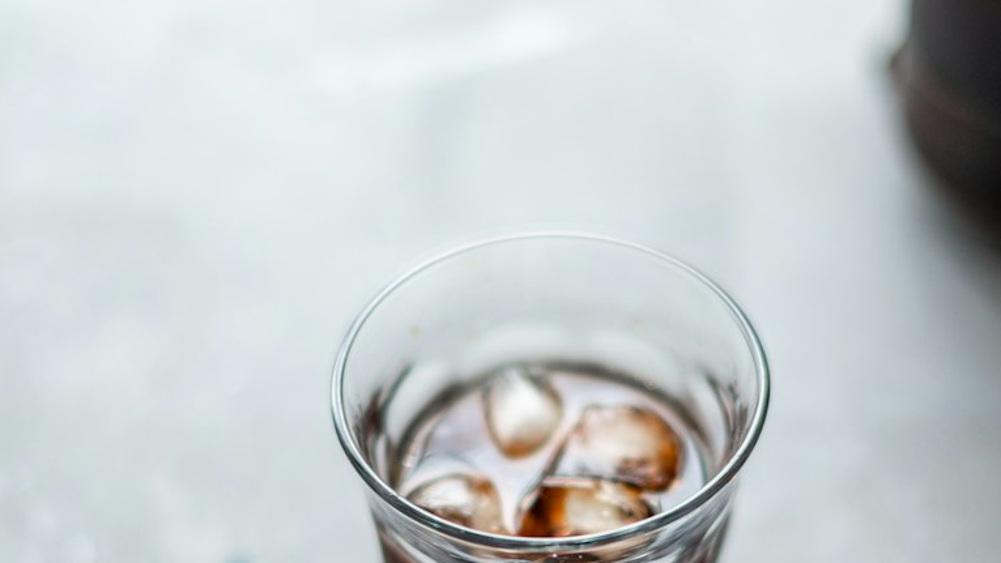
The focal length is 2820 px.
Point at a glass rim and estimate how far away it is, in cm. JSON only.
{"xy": [550, 540], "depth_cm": 51.8}
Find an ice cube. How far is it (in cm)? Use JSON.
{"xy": [582, 506], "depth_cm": 56.0}
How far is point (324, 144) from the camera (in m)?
0.706
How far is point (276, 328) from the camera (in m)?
0.663
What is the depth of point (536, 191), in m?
0.691
